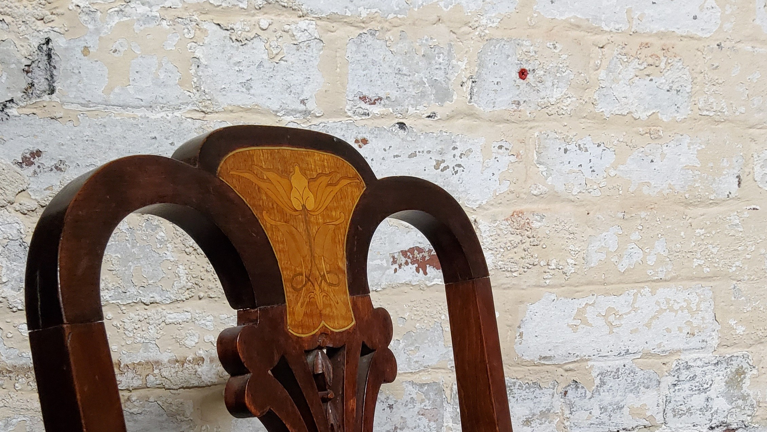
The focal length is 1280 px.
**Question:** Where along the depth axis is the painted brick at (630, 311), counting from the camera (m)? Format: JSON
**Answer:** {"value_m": 1.44}

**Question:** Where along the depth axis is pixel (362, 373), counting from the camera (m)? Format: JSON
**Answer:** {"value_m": 1.08}

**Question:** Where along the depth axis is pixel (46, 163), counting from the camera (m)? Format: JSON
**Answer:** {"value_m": 1.22}

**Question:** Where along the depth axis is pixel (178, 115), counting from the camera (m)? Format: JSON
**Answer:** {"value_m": 1.26}

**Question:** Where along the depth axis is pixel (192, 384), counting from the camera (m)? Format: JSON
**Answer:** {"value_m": 1.29}

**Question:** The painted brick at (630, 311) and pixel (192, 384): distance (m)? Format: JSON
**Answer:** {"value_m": 0.51}

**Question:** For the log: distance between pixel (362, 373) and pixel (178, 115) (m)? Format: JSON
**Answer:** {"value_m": 0.36}

